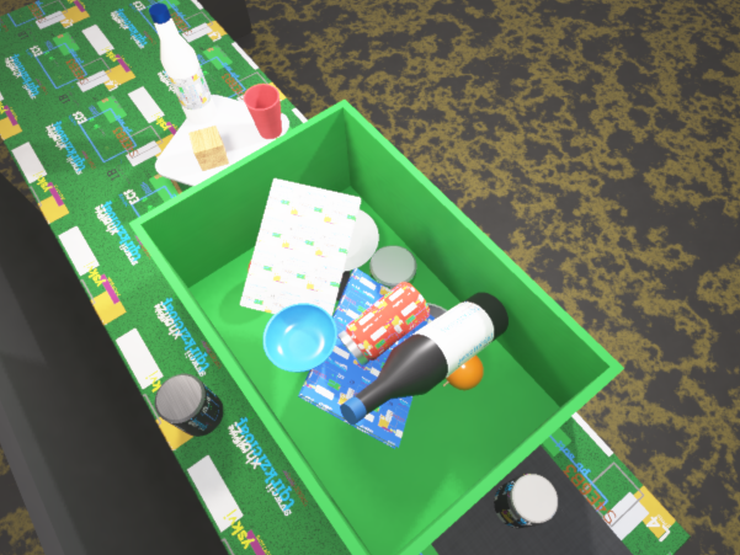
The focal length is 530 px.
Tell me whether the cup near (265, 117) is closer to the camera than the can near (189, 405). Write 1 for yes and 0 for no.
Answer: 0
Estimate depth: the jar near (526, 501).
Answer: 27 in
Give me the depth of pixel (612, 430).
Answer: 63 in
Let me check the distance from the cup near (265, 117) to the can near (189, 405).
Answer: 21 in
